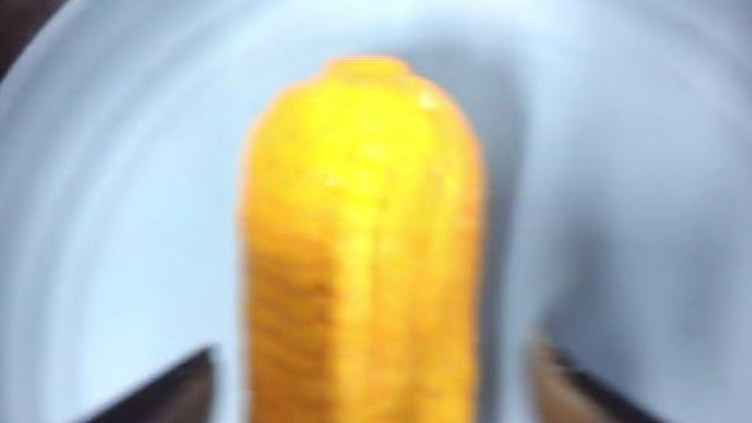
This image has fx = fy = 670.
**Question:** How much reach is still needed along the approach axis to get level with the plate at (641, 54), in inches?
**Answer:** 0.8 inches

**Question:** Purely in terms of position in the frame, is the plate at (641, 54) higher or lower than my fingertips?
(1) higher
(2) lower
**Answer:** 1

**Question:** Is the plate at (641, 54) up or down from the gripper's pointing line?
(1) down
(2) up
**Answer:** 2

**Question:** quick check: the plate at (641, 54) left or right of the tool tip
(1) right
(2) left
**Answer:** 1

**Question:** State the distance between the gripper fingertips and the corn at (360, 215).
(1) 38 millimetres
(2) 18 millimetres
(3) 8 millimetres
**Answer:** 1

